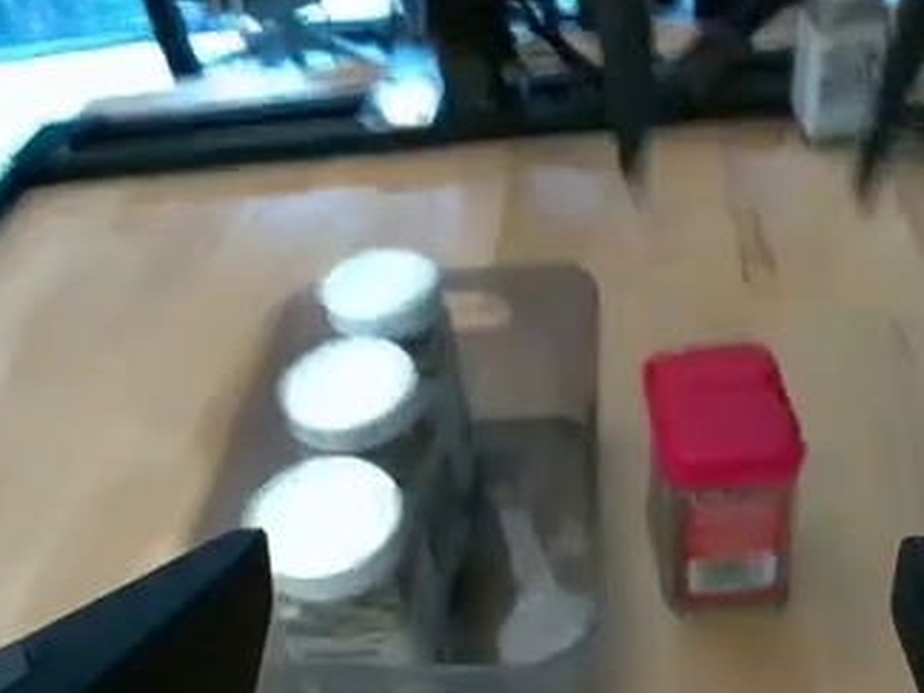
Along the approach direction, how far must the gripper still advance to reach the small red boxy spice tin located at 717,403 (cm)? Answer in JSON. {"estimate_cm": 20.0}
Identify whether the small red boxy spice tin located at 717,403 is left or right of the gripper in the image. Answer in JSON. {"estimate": "right"}
